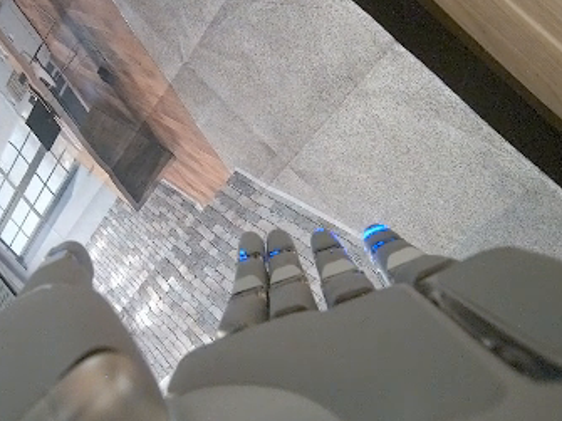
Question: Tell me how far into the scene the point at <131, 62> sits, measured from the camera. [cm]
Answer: Somewhere near 57.6 centimeters.

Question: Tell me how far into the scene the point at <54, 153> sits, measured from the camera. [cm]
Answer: Somewhere near 63.2 centimeters.

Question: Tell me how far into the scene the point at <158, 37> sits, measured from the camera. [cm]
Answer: Somewhere near 56.3 centimeters.

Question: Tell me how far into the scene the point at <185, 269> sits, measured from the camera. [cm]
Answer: Somewhere near 62.6 centimeters.

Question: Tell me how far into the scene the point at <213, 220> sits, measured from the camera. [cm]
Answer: Somewhere near 60.1 centimeters.

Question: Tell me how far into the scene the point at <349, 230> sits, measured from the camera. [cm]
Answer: Somewhere near 57.5 centimeters.

